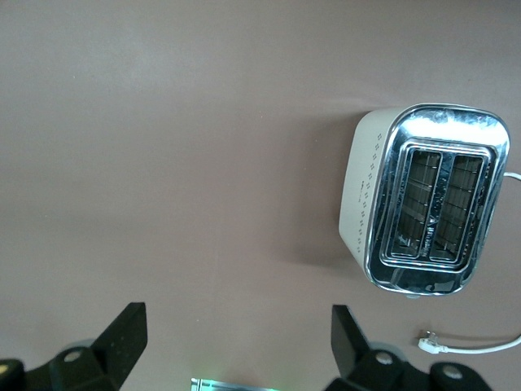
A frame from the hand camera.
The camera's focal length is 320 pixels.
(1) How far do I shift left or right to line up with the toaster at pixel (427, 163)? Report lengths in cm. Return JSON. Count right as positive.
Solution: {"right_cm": 23.1}
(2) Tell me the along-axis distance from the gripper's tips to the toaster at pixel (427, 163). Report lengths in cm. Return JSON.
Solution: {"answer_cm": 25.7}
